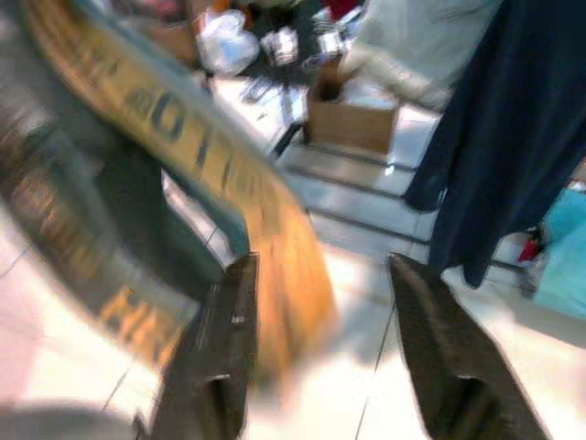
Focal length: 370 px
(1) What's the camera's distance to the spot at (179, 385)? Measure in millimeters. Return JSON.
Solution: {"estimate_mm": 68}
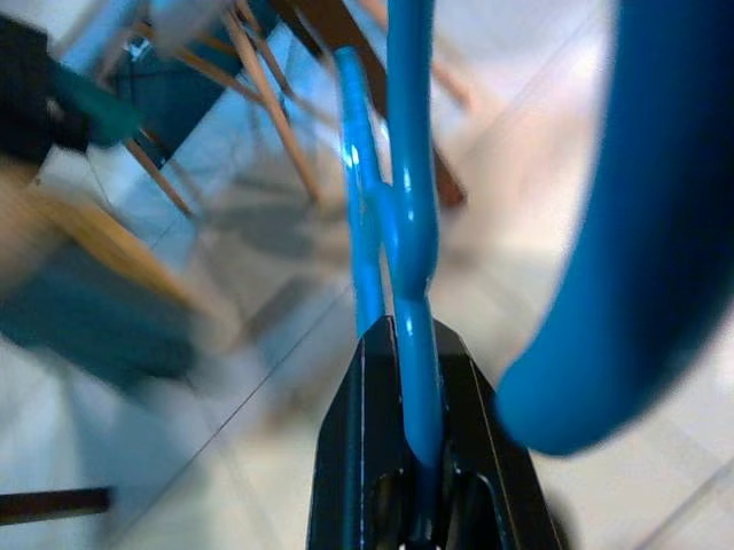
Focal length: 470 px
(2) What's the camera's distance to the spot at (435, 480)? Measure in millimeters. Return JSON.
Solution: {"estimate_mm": 68}
